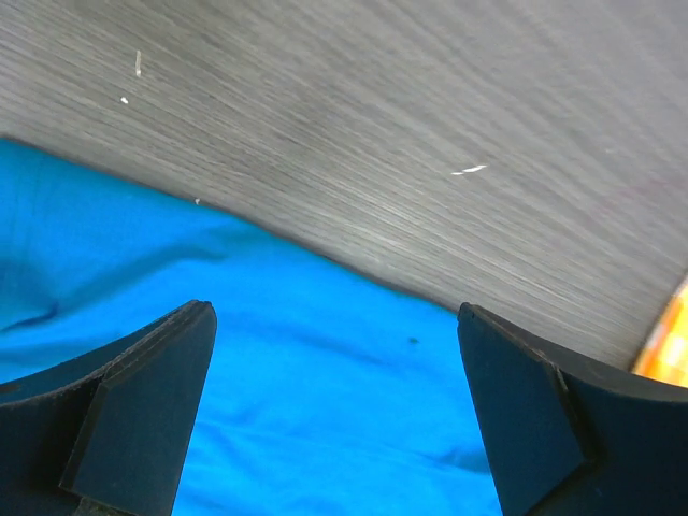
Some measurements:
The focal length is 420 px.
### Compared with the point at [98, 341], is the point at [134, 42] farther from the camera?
No.

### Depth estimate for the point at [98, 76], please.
7.3 inches.

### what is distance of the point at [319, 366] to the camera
10.4 inches.

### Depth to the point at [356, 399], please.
11.0 inches.

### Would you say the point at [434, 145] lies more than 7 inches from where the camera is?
Yes.

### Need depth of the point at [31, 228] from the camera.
7.7 inches.

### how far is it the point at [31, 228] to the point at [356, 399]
8.1 inches.

